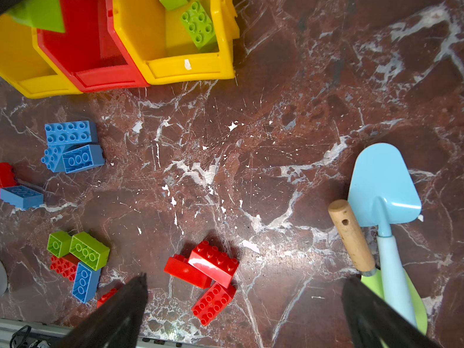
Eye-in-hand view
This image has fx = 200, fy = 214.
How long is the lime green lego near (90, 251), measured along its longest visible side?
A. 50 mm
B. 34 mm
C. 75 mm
C
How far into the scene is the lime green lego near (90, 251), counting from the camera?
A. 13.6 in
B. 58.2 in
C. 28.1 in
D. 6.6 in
A
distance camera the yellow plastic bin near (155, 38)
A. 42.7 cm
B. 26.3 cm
B
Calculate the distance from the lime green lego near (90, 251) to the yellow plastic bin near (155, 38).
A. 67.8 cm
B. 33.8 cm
B
